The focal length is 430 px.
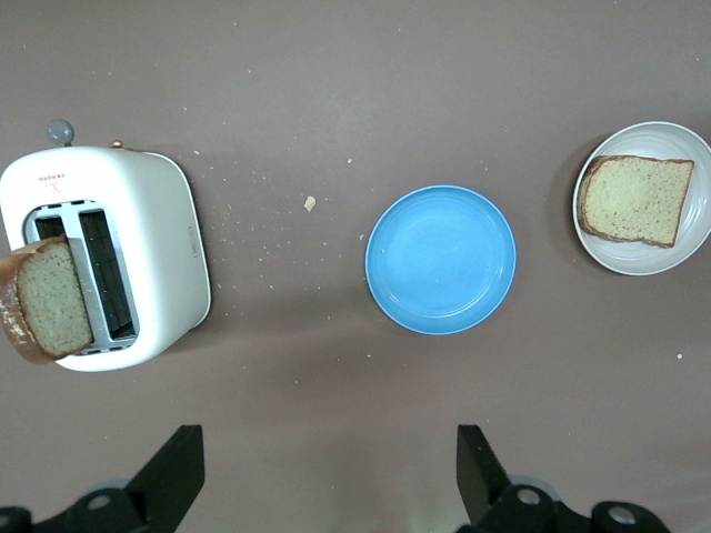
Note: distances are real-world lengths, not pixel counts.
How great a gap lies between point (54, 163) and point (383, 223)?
0.357m

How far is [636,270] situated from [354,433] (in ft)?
1.482

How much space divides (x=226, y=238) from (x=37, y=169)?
22.0 centimetres

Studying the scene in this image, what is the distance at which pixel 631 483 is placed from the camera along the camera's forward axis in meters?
0.659

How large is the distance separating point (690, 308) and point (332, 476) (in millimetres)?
573

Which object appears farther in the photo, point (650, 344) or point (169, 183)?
point (650, 344)

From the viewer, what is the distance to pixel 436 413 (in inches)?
24.68

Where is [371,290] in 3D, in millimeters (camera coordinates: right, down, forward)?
(16, 25, 565)

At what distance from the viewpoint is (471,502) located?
0.129 metres

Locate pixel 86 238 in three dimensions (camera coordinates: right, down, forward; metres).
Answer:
(-0.263, -0.032, 0.412)

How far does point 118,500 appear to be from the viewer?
104mm

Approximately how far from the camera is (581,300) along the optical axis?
1.974 feet

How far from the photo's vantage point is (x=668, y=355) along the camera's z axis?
0.621 m

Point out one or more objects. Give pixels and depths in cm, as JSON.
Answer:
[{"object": "beige plate", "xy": [644, 199], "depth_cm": 55.2}]

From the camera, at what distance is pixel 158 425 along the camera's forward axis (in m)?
0.617

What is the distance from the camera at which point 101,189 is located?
0.399 metres

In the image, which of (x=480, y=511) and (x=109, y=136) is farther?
(x=109, y=136)
